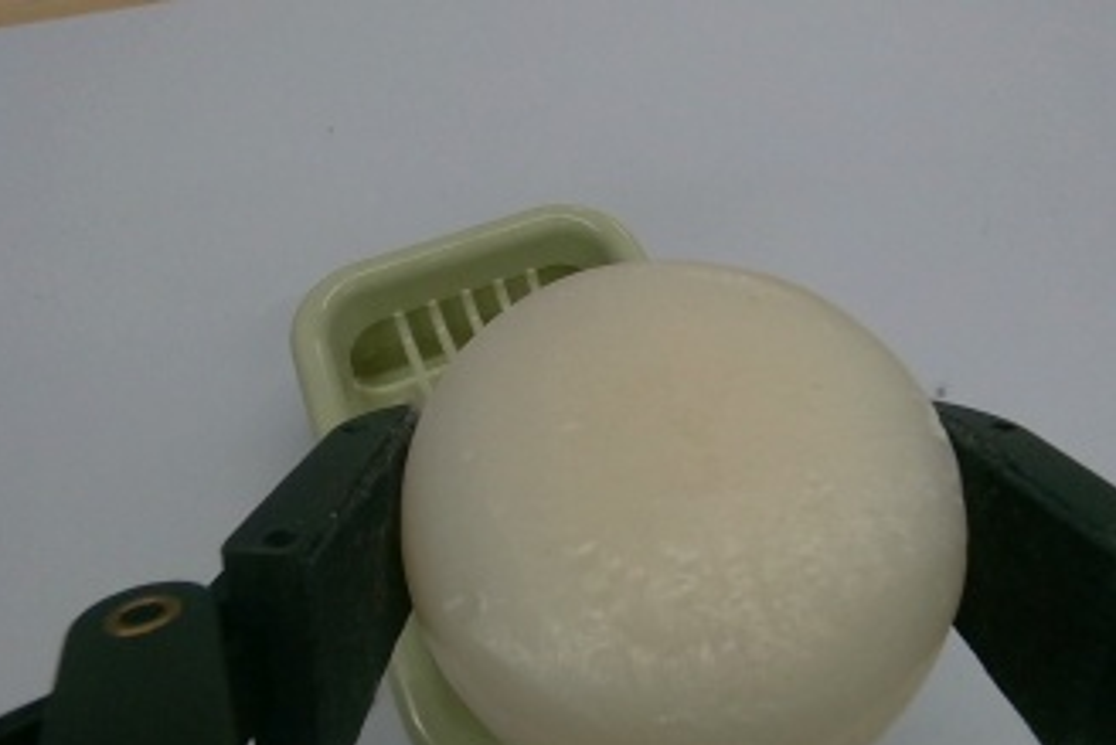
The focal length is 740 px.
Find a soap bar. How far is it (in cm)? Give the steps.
Pixel: (685, 528)
Opposite edges: (406, 539), (964, 539)
Size in pixels = 964 - 406 = 558 px
Physical size ≈ 5.9 cm
Distance from the camera = focal length × physical size / size in pixels = 740 × 5.9 / 558 = 7.8 cm
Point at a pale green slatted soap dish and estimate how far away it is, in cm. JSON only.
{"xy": [389, 318], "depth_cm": 18.0}
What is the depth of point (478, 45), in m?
0.266
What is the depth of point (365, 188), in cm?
23.0
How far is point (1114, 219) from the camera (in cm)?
23.2
